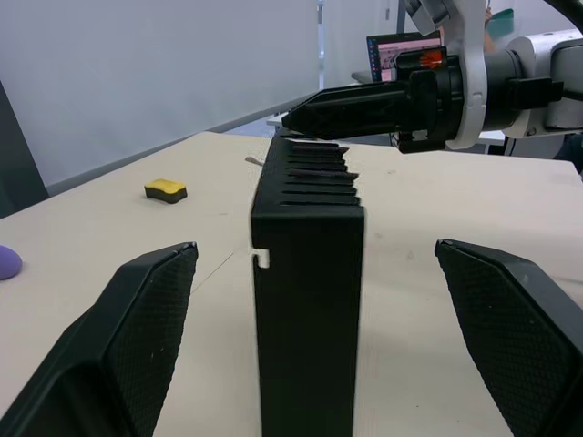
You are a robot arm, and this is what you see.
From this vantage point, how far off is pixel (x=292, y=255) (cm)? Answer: 13 cm
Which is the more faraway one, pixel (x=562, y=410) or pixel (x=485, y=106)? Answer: pixel (x=485, y=106)
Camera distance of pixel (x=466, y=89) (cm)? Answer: 21 cm
